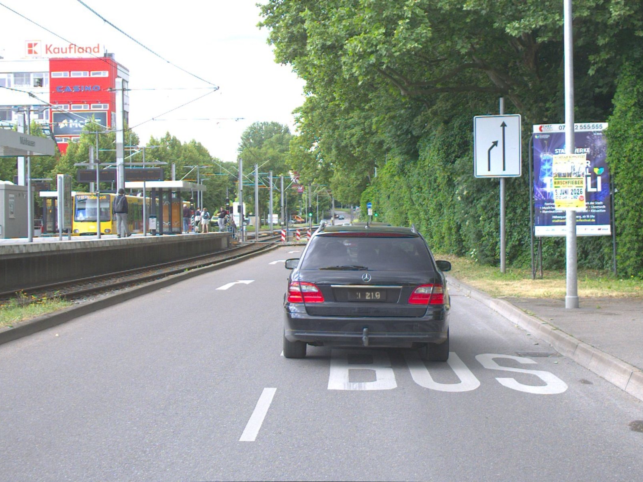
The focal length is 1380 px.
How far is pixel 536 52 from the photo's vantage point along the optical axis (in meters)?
36.4

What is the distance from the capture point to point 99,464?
28.3 ft

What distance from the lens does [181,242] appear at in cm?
6152

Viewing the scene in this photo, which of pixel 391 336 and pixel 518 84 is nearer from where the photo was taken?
pixel 391 336

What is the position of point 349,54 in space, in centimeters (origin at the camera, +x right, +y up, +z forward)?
(75, 500, 3711)

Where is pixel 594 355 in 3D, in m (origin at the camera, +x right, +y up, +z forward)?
(2.95, -1.22, 14.89)

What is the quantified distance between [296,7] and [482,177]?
7.37m

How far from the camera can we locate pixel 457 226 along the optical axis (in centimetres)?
4869

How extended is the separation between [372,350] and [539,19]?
20425 mm

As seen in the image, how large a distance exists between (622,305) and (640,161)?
10.4 meters

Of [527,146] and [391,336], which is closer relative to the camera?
[391,336]

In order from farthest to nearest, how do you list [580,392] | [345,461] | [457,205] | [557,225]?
[457,205]
[557,225]
[580,392]
[345,461]

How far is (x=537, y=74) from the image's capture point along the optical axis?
122ft

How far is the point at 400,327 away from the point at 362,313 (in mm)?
436

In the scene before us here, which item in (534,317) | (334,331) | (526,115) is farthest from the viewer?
(526,115)

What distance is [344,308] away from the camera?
13.7 metres

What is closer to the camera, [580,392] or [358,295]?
[580,392]

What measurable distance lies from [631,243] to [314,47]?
39.8ft

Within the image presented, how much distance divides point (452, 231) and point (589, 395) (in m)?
38.9

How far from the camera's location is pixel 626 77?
35.9m

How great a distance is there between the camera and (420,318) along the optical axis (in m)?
13.6

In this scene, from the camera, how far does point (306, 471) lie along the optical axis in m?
8.50

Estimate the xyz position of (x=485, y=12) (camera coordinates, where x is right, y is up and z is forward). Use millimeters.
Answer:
(4049, 5613, 34122)
